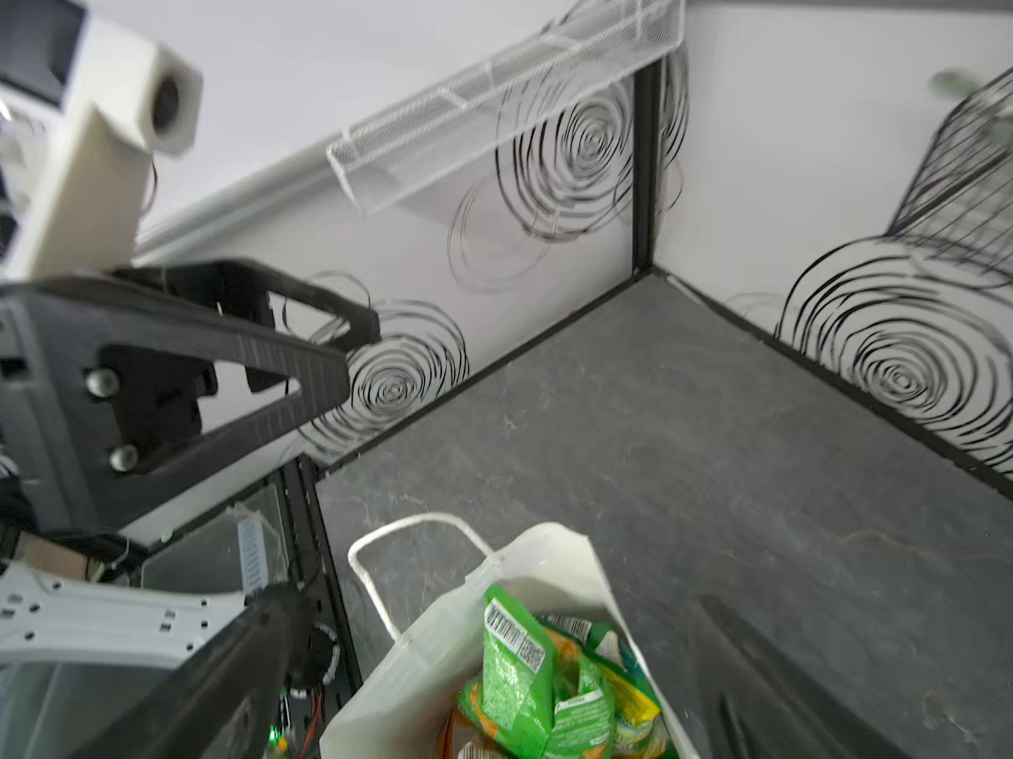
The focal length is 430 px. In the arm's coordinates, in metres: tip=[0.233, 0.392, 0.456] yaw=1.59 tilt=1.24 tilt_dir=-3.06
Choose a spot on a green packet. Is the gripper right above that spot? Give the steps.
Green packet: pixel (541, 702)
Going straight down, the gripper lands: below the picture
Error right in the picture ≈ -0.011 m
Error up in the picture ≈ 0.021 m
Picture right, in the arm's axes = (cos(yaw), sin(yaw)) = (cos(1.59), sin(1.59)) = (-0.019, 1.000)
Picture up, in the arm's axes = (-sin(yaw), cos(yaw)) = (-1.000, -0.019)
Move = error right × picture right + error up × picture up = -0.011 × (-0.019, 1.000) + 0.021 × (-1.000, -0.019) = (-0.021, -0.011) m
New position = tip + move = (0.233, 0.392) + (-0.021, -0.011) = (0.212, 0.381) m
Length of the move = √((-0.021)² + (-0.011)²) = 0.024 m
Lined up (within 0.02 m)? 0.024 ≥ 0.02, so no
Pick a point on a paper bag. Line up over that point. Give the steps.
Paper bag: pixel (389, 723)
Going straight down, the gripper lands: below the picture
Error right in the picture ≈ -0.122 m
Error up in the picture ≈ 0.016 m
Picture right, in the arm's axes = (cos(yaw), sin(yaw)) = (cos(1.59), sin(1.59)) = (-0.019, 1.000)
Picture up, in the arm's axes = (-sin(yaw), cos(yaw)) = (-1.000, -0.019)
Move = error right × picture right + error up × picture up = -0.122 × (-0.019, 1.000) + 0.016 × (-1.000, -0.019) = (-0.014, -0.122) m
New position = tip + move = (0.233, 0.392) + (-0.014, -0.122) = (0.219, 0.270) m
Length of the move = √((-0.014)² + (-0.122)²) = 0.123 m
Lined up to begin with (within 0.02 m)? 0.123 ≥ 0.02, so no
